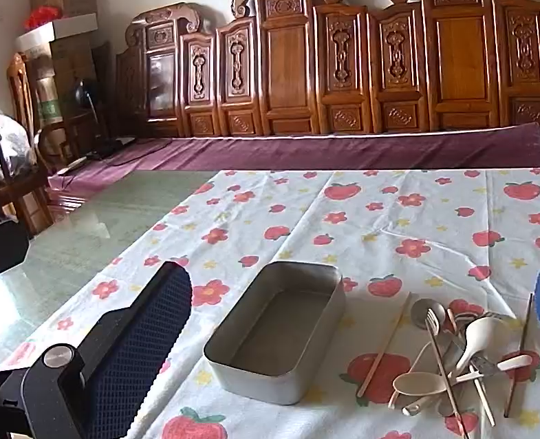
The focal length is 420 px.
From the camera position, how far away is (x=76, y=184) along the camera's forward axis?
1690 millimetres

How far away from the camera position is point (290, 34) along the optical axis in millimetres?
1607

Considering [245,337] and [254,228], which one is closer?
[245,337]

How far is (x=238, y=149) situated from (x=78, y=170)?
77.2 centimetres

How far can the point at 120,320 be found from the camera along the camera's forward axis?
9.3cm

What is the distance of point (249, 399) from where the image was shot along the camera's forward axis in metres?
0.472

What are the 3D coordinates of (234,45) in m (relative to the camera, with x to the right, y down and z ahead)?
(-0.176, -0.747, 1.750)

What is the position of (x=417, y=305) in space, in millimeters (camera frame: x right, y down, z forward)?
(190, 119, 534)

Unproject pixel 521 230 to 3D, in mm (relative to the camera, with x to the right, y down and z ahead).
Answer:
(415, 31, 620)

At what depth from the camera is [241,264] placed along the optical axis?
2.416 ft

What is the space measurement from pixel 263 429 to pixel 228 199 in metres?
0.623

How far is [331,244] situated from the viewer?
2.390 feet

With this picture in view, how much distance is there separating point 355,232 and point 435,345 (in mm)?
313

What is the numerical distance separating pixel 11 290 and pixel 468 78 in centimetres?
153.1

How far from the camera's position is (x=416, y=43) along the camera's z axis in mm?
1384

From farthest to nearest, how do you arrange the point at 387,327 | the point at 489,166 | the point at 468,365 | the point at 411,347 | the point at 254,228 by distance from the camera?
the point at 489,166 > the point at 254,228 > the point at 387,327 > the point at 411,347 > the point at 468,365

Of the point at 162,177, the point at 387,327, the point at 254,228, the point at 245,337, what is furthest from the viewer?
the point at 162,177

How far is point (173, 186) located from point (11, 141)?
1.297m

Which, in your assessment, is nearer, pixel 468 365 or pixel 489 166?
pixel 468 365

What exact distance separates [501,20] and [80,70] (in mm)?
2024

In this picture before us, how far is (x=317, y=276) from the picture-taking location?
60.1 cm

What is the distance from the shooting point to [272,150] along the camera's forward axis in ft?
5.114
